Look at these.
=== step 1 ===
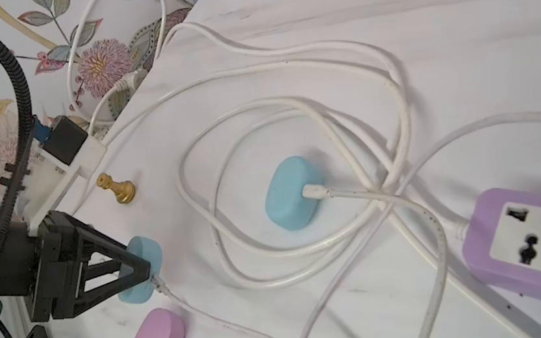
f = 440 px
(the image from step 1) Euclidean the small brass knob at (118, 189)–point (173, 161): 8 centimeters
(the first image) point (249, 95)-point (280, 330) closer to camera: point (280, 330)
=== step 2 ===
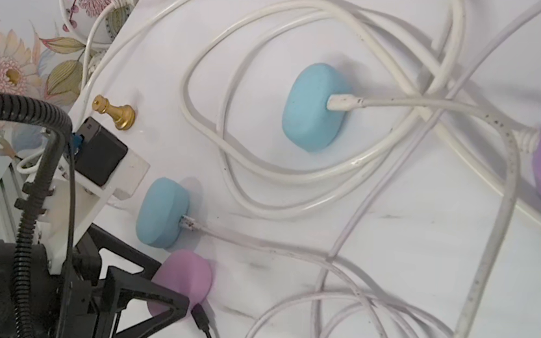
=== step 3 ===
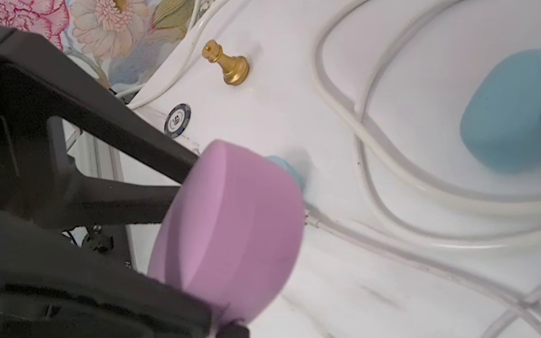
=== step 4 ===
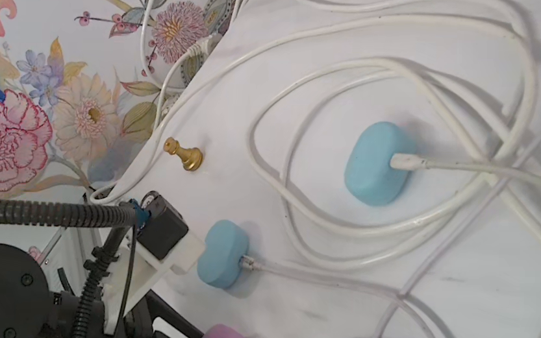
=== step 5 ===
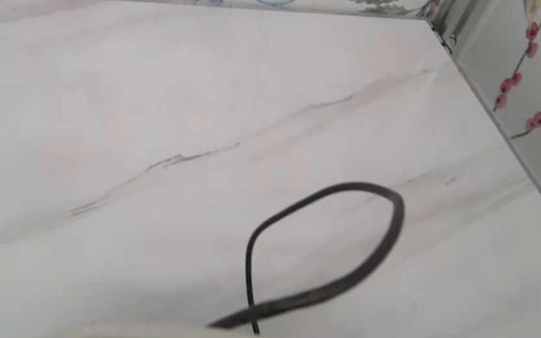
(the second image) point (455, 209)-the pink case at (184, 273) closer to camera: point (455, 209)
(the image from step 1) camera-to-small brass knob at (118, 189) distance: 53 centimeters
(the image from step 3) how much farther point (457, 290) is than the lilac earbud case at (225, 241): 16 centimeters
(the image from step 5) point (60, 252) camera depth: 26 centimeters
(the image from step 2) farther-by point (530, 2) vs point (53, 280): 8 centimeters
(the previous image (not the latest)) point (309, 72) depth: 47 centimeters
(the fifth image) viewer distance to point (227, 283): 27 centimeters
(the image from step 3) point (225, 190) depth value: 9 centimeters
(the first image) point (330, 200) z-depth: 38 centimeters
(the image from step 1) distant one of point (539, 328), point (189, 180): point (189, 180)
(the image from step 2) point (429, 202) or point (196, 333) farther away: point (196, 333)
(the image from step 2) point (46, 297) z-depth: 21 centimeters
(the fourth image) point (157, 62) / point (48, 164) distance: 24 centimeters
